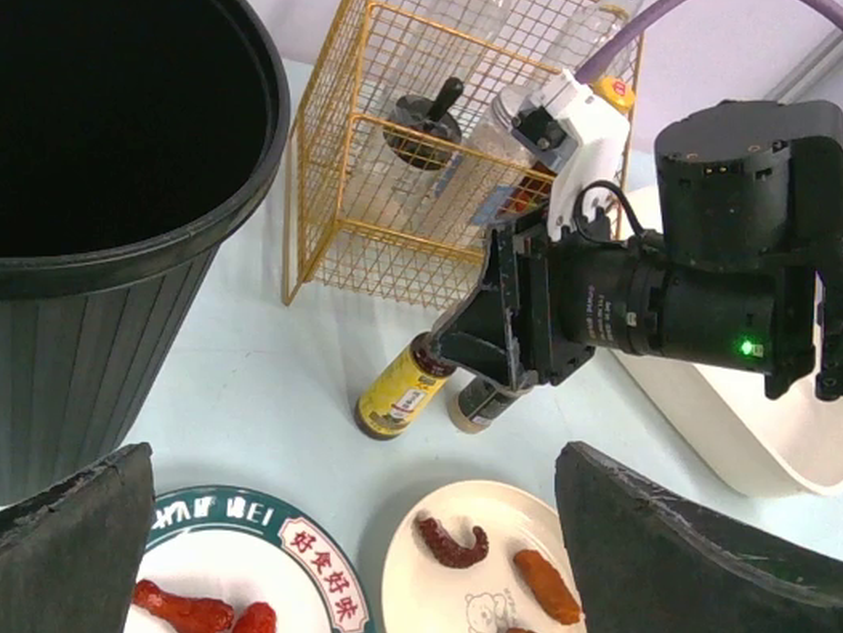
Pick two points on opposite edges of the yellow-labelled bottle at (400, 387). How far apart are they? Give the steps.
True span ≈ 4.0 cm
Endpoints: (383, 371), (423, 408)
Span in pixels = sqrt((423 - 383)^2 + (408 - 371)^2) = 54 px
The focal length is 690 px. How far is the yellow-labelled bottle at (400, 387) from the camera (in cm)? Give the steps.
Depth = focal length * true span / span in pixels = 690 * 4.0 / 54 = 51.1 cm
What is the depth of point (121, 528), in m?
0.13
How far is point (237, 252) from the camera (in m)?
0.60
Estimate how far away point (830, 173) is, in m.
0.26
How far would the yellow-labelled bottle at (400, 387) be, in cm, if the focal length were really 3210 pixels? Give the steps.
Depth = focal length * true span / span in pixels = 3210 * 4.0 / 54 = 237.8 cm
